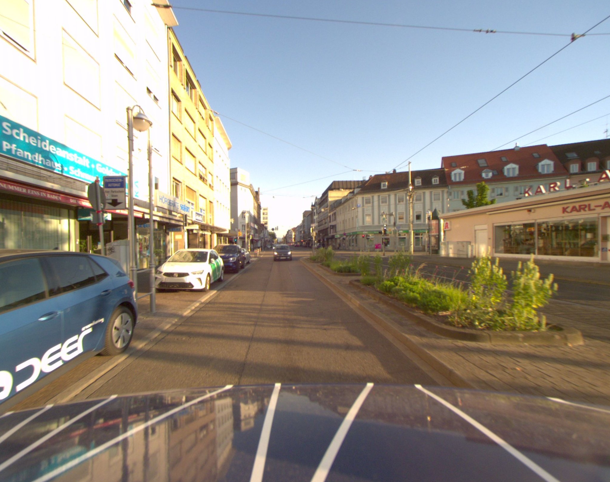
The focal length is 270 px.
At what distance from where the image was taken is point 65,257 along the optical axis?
8.71m

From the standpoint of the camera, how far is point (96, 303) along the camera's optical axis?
3253 millimetres

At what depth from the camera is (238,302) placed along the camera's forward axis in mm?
7853

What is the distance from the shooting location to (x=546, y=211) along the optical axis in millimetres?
17764

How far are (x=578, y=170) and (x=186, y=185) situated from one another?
56093mm

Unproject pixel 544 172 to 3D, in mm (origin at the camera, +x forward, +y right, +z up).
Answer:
(47020, 36885, 10551)

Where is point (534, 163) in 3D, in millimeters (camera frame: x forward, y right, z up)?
(48666, 36659, 12430)

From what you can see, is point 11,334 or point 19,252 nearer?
point 11,334

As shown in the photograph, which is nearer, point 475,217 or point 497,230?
point 497,230

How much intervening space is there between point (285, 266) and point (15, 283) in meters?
17.1

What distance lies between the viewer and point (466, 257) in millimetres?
24091

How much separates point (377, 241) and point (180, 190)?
41101 millimetres

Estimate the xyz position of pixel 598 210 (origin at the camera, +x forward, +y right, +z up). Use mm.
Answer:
(15101, 14308, 1475)

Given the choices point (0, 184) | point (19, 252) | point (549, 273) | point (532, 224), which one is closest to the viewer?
point (0, 184)

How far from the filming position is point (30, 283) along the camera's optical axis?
98.8 inches

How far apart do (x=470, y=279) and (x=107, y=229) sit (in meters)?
15.1

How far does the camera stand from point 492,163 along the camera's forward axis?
51263 mm

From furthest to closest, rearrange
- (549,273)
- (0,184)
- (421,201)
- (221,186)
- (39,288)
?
(421,201)
(221,186)
(549,273)
(0,184)
(39,288)

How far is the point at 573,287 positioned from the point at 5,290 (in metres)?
14.5

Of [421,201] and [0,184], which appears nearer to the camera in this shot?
[0,184]

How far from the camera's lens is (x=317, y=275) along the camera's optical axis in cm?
1329

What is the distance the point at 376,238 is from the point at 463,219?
2907 centimetres

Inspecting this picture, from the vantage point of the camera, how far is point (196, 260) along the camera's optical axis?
1120cm
